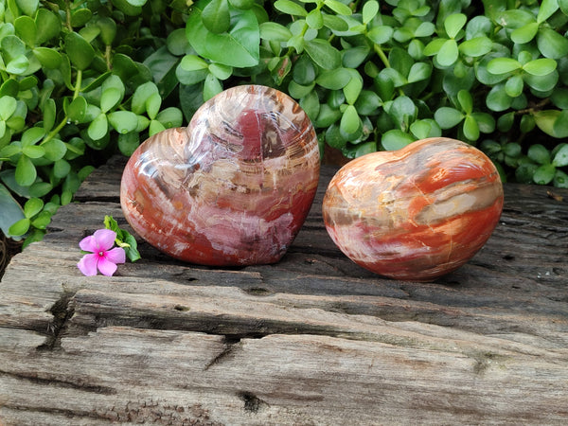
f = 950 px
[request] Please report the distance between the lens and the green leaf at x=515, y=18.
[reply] 0.66 m
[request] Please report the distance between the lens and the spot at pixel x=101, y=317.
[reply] 0.53 m
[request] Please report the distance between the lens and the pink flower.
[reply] 0.58 m
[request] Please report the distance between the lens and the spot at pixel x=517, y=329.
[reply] 0.54 m
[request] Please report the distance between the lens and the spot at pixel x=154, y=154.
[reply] 0.58 m
